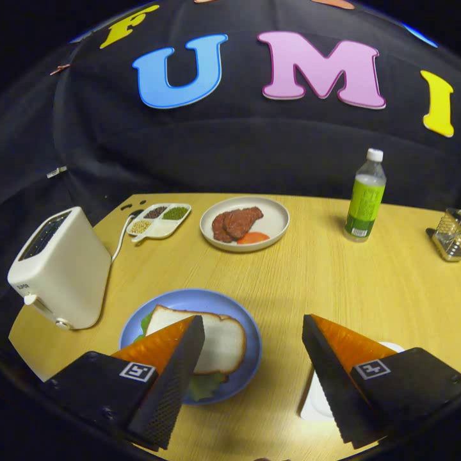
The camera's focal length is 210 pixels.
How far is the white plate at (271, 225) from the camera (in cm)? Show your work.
Actual span ~ 21.0 cm
Edges: (200, 224), (288, 224)
Apparent span = 288 - 200 = 88 px
Distance = focal length * actual span / apparent span = 210 * 21.0 / 88 = 50.1 cm
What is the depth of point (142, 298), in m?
0.34
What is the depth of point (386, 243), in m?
0.42
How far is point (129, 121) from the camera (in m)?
0.54
